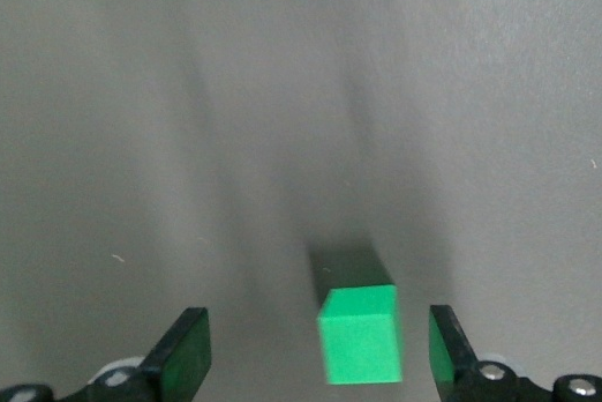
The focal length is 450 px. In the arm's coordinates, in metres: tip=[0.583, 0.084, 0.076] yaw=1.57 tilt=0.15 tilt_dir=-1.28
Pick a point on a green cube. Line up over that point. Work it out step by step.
Green cube: pixel (362, 333)
Spot straight below the gripper: (350, 269)
Offset right in the picture ≈ 0.010 m
Offset up in the picture ≈ -0.019 m
Picture right, in the arm's axes = (cos(yaw), sin(yaw)) = (cos(1.57), sin(1.57)) = (0.001, 1.000)
Picture up, in the arm's axes = (-sin(yaw), cos(yaw)) = (-1.000, 0.001)
Move = offset right × picture right + offset up × picture up = 0.010 × (0.001, 1.000) + (-0.019) × (-1.000, 0.001) = (0.019, 0.010) m
Goal = tip + move = (0.583, 0.084) + (0.019, 0.010) = (0.602, 0.094) m
Length of the move = √(0.019² + 0.010²) = 0.021 m
Already lined up (within 0.02 m)? 0.021 ≥ 0.02, so no
